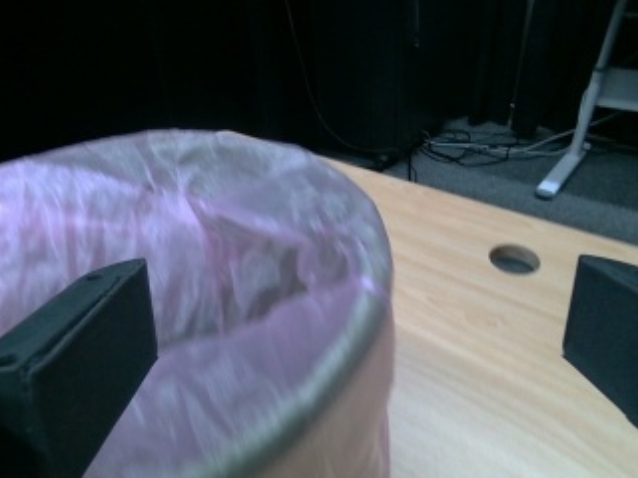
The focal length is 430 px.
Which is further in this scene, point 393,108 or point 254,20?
point 393,108

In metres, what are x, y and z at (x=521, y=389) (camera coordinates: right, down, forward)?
(0.155, 0.115, 0.329)

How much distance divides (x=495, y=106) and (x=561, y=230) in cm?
184.8

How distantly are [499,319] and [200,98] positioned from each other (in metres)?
1.250

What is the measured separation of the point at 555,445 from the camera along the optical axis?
29.4 centimetres

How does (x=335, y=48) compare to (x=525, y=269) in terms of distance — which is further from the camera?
(x=335, y=48)

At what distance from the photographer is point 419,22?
1561 millimetres

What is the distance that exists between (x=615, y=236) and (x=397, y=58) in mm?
952

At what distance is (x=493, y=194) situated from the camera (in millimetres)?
1700

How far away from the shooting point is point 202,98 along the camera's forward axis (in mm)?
1388

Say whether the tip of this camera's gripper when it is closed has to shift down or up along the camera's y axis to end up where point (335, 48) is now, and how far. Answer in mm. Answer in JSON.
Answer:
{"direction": "up", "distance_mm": 705}

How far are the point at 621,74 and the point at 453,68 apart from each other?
0.646 metres

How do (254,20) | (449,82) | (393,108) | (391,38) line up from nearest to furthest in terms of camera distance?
(254,20)
(391,38)
(393,108)
(449,82)

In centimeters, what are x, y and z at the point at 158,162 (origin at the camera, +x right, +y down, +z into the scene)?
(-9.0, -4.3, 24.3)

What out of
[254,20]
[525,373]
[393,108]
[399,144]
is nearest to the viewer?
[525,373]

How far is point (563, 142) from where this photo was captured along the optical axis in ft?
6.413

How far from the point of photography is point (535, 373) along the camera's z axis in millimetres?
339

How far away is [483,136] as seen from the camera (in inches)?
81.62

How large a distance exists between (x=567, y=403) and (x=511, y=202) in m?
1.465

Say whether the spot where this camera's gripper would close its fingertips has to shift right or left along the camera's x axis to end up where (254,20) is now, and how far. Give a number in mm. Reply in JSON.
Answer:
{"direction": "left", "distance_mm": 213}

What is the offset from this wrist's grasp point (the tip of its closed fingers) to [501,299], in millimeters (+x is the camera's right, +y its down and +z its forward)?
(161, 50, 290)

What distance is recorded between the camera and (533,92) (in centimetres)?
191.0

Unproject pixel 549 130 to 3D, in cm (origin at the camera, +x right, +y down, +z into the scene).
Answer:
(107.4, -50.8, 201.0)

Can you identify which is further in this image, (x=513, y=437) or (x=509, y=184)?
(x=509, y=184)

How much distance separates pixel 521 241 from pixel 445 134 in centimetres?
178.3

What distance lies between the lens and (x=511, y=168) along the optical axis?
6.030ft

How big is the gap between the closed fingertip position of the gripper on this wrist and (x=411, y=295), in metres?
0.318
